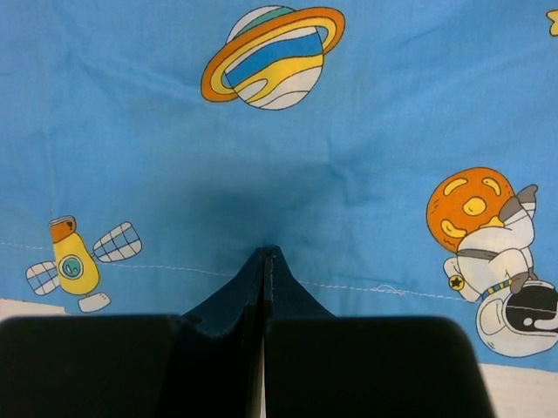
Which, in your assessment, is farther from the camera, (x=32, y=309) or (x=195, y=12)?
(x=32, y=309)

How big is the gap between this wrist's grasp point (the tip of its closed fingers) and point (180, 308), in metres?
0.046

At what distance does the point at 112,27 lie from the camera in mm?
133

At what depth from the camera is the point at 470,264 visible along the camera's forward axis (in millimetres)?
133

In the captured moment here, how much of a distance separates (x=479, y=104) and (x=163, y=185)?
0.413ft

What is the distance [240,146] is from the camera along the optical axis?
137 millimetres

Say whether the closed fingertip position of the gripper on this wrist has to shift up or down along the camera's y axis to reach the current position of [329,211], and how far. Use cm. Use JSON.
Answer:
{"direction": "up", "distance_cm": 1.9}

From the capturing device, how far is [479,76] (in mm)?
123

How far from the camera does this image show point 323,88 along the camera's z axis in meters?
0.129

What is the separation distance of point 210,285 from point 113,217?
2.02 inches

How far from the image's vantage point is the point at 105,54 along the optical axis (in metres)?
0.135

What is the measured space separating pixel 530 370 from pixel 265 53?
0.164m

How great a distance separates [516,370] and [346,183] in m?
0.104

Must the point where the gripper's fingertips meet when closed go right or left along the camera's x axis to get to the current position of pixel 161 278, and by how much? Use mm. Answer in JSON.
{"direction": "left", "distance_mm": 47}

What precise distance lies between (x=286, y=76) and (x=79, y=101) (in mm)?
86

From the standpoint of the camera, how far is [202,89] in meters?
0.134

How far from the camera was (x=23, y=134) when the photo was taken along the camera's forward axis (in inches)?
5.76

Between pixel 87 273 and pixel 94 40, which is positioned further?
pixel 87 273

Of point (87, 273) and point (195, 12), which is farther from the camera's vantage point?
point (87, 273)

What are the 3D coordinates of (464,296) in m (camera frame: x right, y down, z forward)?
(0.073, 0.034, 0.135)

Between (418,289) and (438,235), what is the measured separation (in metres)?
0.023

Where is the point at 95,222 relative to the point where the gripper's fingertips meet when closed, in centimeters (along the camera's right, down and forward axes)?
(-7.6, -1.4, 0.1)

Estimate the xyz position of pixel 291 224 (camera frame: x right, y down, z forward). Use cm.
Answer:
(0.4, 0.5, 14.2)

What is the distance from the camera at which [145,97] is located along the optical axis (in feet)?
0.451

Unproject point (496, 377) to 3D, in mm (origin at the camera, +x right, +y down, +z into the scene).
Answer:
(88, 68, 139)
